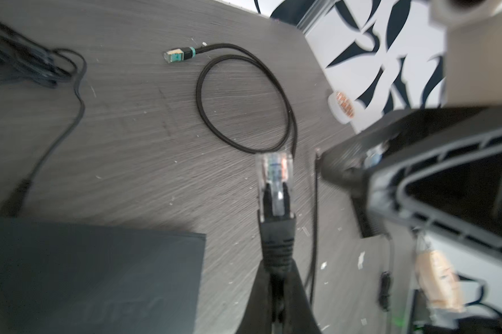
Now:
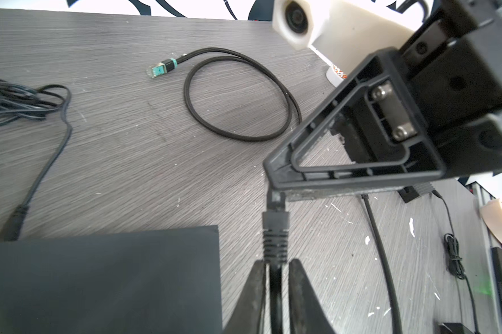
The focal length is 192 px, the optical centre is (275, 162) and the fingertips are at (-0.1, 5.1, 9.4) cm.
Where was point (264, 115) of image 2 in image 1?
[265, 128]
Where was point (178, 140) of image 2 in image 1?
[182, 137]
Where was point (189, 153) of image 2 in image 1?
[189, 152]
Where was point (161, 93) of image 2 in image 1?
[174, 81]
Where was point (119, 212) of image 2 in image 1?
[116, 200]
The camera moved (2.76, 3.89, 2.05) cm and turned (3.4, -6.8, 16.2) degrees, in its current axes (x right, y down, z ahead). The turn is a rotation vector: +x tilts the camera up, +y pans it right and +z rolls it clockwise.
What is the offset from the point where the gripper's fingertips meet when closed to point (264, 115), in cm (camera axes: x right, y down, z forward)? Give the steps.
Same point in image 1: (265, 128)
Lens distortion: small
Corrected for the turn = (265, 128) rotated by (-3.4, 6.8, -16.2) degrees = (280, 140)
Disparity in y = 140 - 115 = 25 px
Pixels from centre = 140 - 162 = -22 px
Depth = (focal length * move down - pixels from centre * move ahead) / disparity = (192 * 3.89 - (-22) * 2.05) / 25 = (746.88 - (-45.1)) / 25 = 791.98 / 25 = 31.7 cm
Right of the camera ≈ -1.7 cm
Down from the camera ≈ -7.1 cm
Offset = (right, down, depth) - fingertips = (-1.7, -7.1, 31.7) - (-0.1, 5.1, 9.4) = (-1.6, -12.2, 22.3) cm
Between the fingers? no
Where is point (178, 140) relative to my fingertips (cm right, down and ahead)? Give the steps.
Same point in image 1: (182, 137)
Lens distortion: small
Corrected for the turn = (182, 137) rotated by (-3.4, 6.8, -16.2) degrees = (207, 172)
Disparity in y = 172 - 140 = 32 px
Pixels from centre = 172 - 162 = 10 px
Depth = (focal length * move down - pixels from centre * move ahead) / disparity = (192 * 3.89 - 10 * 2.05) / 32 = (746.88 - 20.5) / 32 = 726.38 / 32 = 22.7 cm
Right of the camera ≈ -11.5 cm
Down from the camera ≈ -2.4 cm
Offset = (right, down, depth) - fingertips = (-11.5, -2.4, 22.7) - (-0.1, 5.1, 9.4) = (-11.4, -7.5, 13.3) cm
Between the fingers? no
